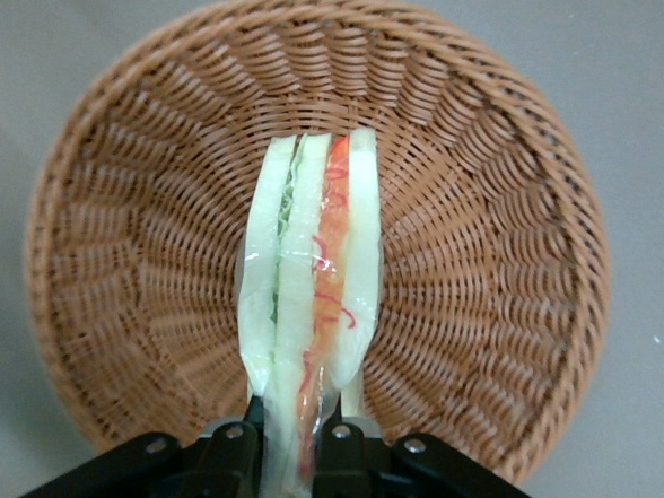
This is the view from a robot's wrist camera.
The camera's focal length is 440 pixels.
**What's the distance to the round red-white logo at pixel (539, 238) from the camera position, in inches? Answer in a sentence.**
I can't see the round red-white logo here.

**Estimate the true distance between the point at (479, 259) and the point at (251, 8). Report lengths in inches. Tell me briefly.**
About 6.8 inches apart.

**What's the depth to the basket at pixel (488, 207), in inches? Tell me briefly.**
9.6 inches.

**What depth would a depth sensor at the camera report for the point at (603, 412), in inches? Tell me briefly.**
10.7 inches from the camera.

